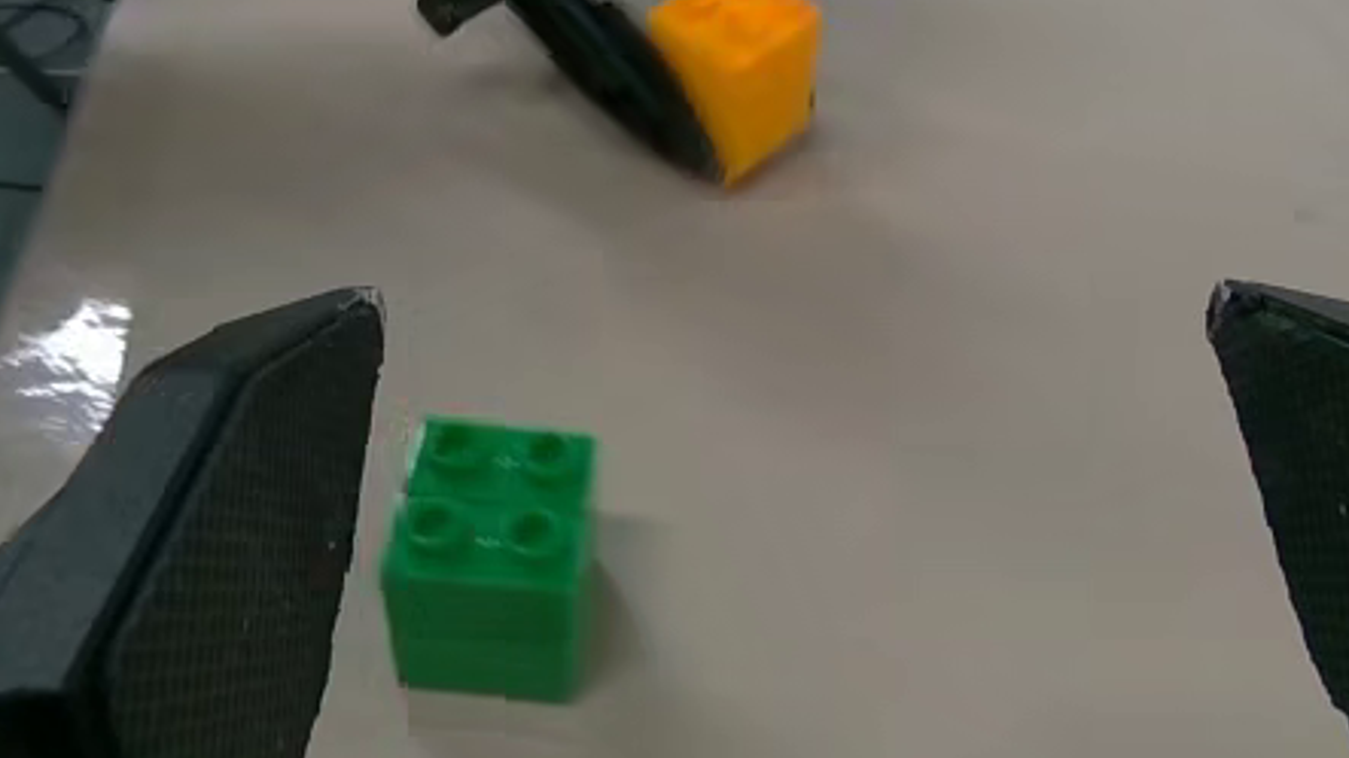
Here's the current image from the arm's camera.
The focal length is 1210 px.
**Let's figure out how wide the green brick is.
[A] 3.1 cm
[B] 0.8 cm
[C] 1.6 cm
[D] 0.4 cm**
[A] 3.1 cm

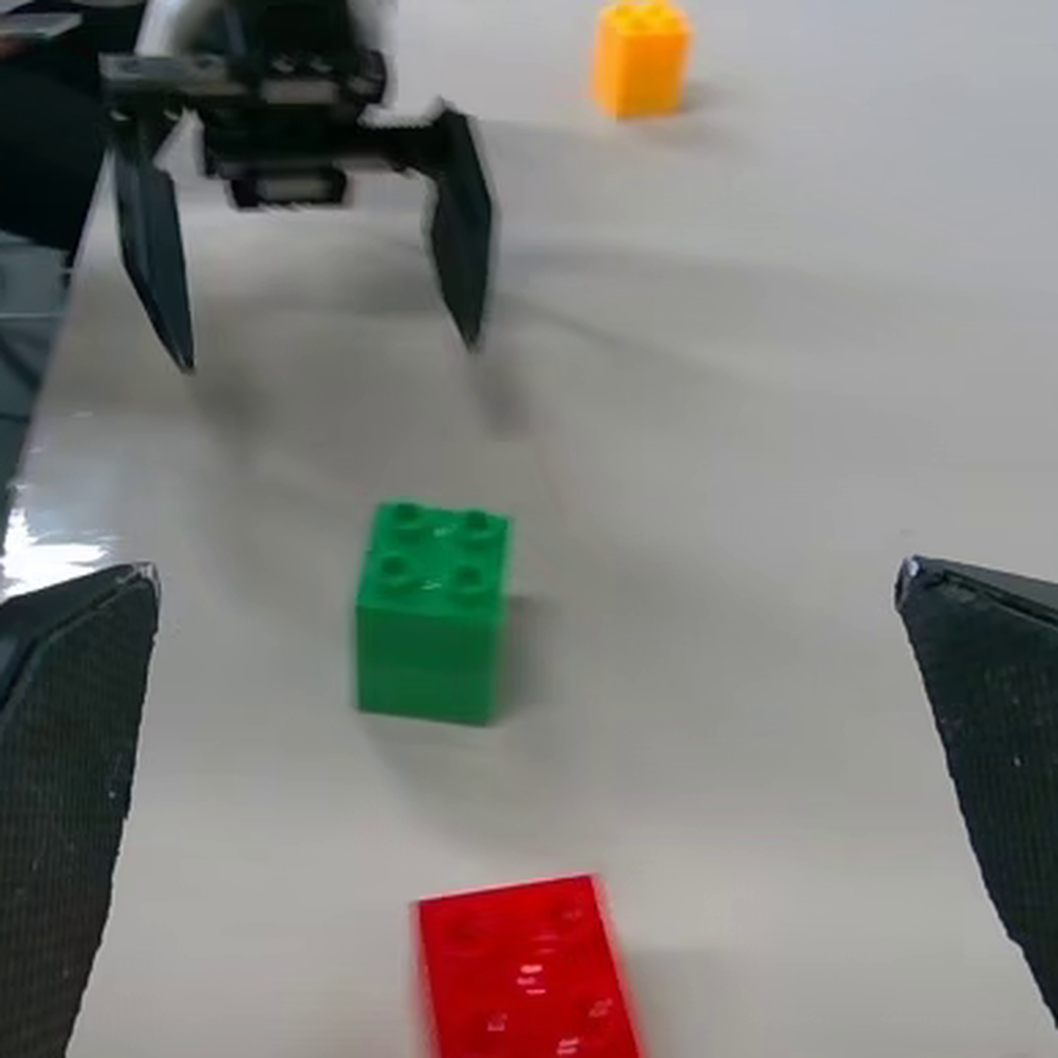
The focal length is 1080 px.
**Let's figure out how wide the green studded plastic brick at column 434, row 609 is.
[A] 3.0 cm
[B] 4.4 cm**
[A] 3.0 cm

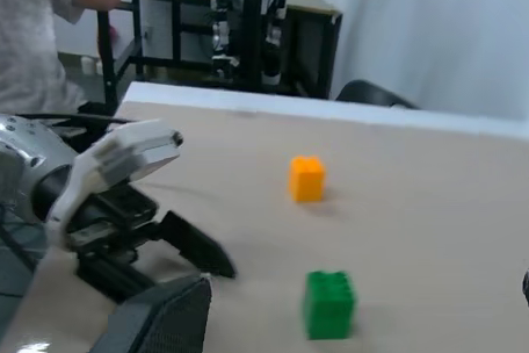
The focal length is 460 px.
**Let's figure out how wide the orange-yellow cube at column 308, row 178 is.
[A] 1.9 cm
[B] 1.0 cm
[C] 0.5 cm
[D] 3.6 cm**
[D] 3.6 cm

